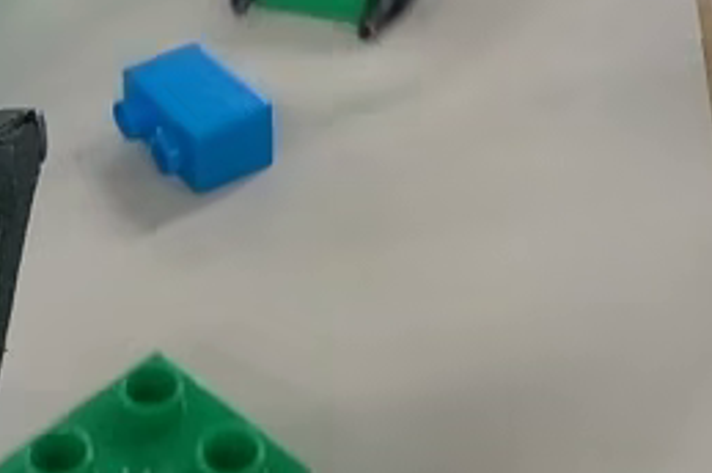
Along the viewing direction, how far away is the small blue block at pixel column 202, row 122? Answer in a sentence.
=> The small blue block at pixel column 202, row 122 sits 22.2cm from the camera.
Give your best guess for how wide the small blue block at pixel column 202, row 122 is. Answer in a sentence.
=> The real width of the small blue block at pixel column 202, row 122 is roughly 2.6cm.
